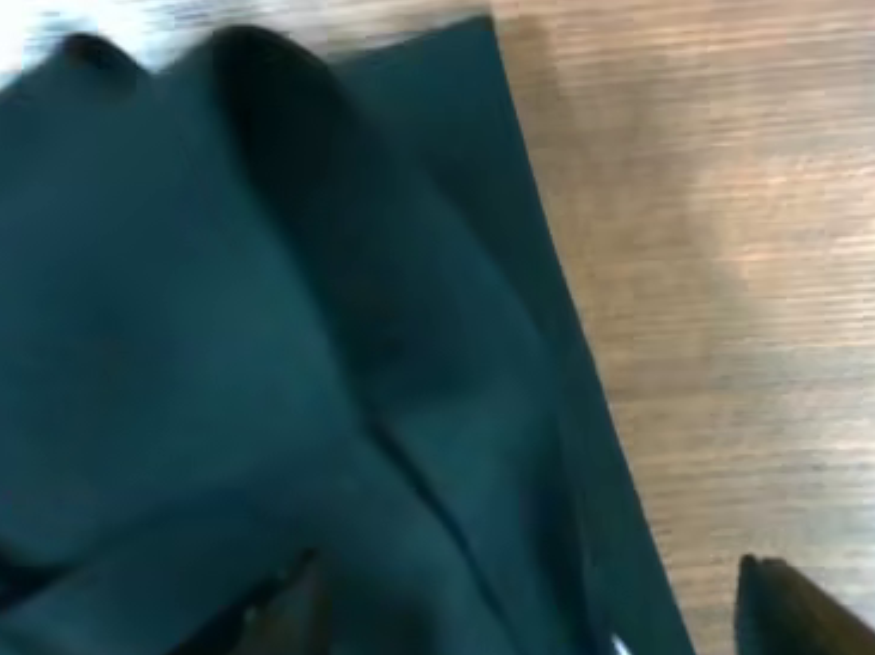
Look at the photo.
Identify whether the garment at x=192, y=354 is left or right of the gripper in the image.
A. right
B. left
B.
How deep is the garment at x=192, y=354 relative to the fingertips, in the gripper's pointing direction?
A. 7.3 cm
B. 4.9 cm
A.
